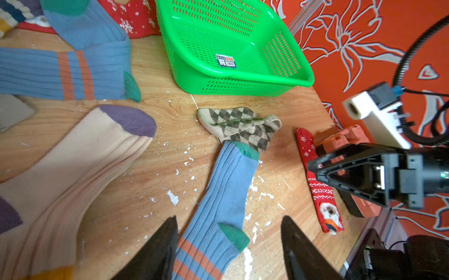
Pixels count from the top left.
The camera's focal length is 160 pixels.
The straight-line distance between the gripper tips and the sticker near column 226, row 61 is 37.3 centimetres.
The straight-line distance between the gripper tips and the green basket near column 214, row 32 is 44.9 centimetres.
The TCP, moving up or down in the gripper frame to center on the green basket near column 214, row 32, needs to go 12.9 centimetres up.
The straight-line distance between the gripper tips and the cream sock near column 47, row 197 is 18.7 centimetres.
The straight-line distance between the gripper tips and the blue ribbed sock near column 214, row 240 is 14.0 centimetres.
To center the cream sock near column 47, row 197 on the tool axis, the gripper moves 17.7 centimetres left and 3.3 centimetres down.
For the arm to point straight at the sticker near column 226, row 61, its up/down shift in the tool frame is 6.5 centimetres up.
